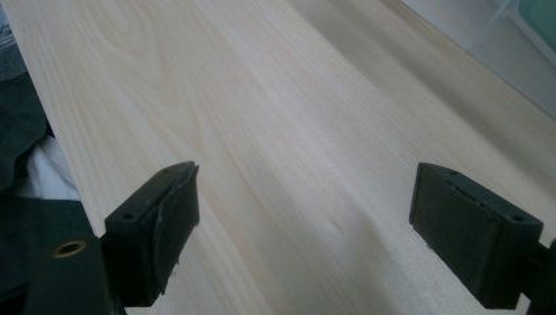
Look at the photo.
Operator: Which one's further back, the surface at (x=261, y=274) or the surface at (x=137, y=74)?
Robot: The surface at (x=137, y=74)
Operator: which one is more distant the surface at (x=502, y=236) or the surface at (x=434, y=260)
Robot: The surface at (x=434, y=260)
Operator: Camera distance of the surface at (x=109, y=204)?
Robot: Roughly 13.7 cm
